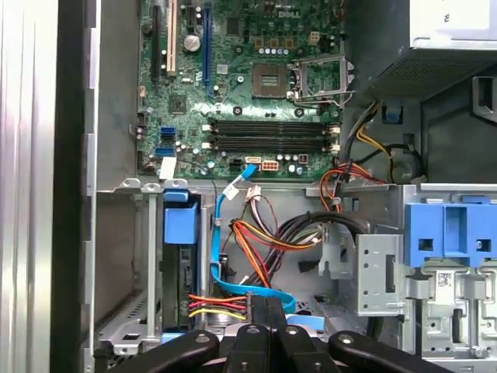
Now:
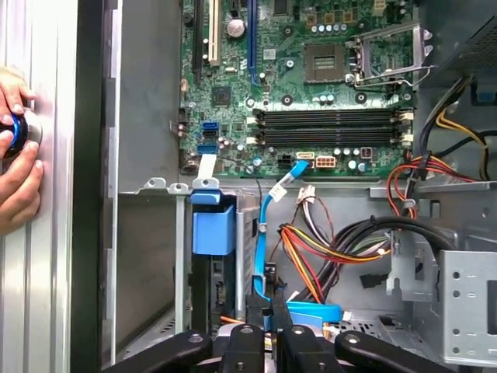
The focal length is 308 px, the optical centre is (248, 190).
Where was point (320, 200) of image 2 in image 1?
[265, 198]
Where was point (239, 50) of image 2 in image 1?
[195, 62]
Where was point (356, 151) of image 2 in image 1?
[295, 157]
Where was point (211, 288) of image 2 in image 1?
[180, 272]
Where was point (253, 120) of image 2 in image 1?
[208, 128]
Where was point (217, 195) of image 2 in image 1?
[186, 193]
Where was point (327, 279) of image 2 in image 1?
[271, 265]
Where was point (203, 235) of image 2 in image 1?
[173, 227]
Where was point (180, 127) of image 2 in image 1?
[139, 130]
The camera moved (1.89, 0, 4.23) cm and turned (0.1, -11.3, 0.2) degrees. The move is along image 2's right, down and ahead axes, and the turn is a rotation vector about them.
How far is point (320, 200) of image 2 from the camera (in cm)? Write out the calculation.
Match in image 1: (265, 198)
Lens distortion: small
With the camera's turn undone = (265, 198) rotated by (-0.1, 11.3, -0.2) degrees = (327, 199)
Shift in x = 327 - 320 = 7 px, too small to triangulate
Depth by eye: about 32.8 cm
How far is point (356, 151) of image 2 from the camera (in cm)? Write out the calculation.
Match in image 1: (295, 157)
Lens distortion: small
With the camera's turn undone = (295, 157) rotated by (-0.1, 11.3, -0.2) degrees = (360, 156)
Shift in y = 156 - 151 = 5 px, too small to triangulate
Depth by eye: about 30.6 cm
